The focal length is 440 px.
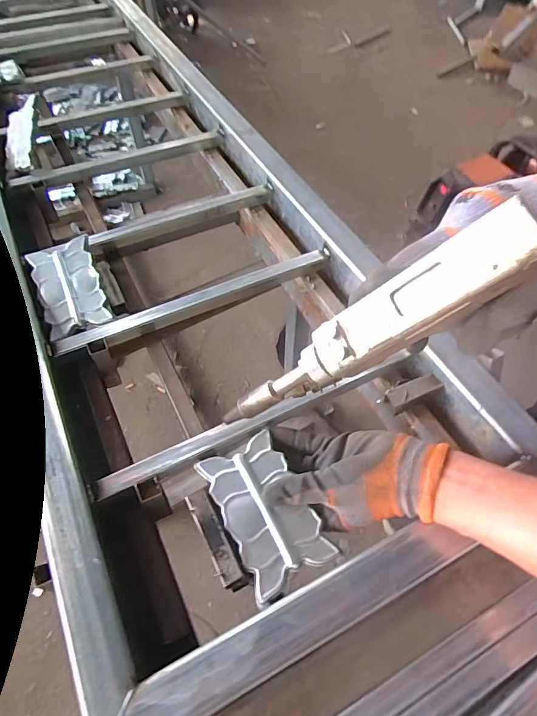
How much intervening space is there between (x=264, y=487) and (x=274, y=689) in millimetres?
149

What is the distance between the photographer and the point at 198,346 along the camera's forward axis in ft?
4.939

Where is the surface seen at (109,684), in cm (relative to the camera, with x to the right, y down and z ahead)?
(-11.0, 22.6, 30.3)

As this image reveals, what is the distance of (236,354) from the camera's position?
4.960 ft

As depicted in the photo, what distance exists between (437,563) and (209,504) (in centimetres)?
19.7

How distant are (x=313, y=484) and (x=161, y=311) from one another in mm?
283

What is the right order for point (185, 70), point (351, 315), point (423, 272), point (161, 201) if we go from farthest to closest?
1. point (161, 201)
2. point (185, 70)
3. point (351, 315)
4. point (423, 272)

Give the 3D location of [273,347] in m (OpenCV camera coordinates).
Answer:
(0.016, -0.037, 1.533)

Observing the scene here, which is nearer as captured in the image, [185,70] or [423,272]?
[423,272]

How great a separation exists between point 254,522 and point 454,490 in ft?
0.554

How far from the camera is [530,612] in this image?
1.138 feet

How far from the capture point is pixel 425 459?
359 millimetres

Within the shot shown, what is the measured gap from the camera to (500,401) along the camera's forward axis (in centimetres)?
43.0

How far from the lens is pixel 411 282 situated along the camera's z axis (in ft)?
0.784

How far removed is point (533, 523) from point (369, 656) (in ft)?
0.513

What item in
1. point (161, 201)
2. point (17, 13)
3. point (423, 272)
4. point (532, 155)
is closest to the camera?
point (423, 272)

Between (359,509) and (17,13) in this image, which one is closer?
(359,509)

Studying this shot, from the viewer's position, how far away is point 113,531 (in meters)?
0.412

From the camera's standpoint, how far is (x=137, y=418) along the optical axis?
1.445 metres

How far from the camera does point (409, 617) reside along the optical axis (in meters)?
0.343

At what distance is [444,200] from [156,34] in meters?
1.048

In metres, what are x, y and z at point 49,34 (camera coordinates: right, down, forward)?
(-0.523, -0.770, 1.042)

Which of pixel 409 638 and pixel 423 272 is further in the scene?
pixel 409 638
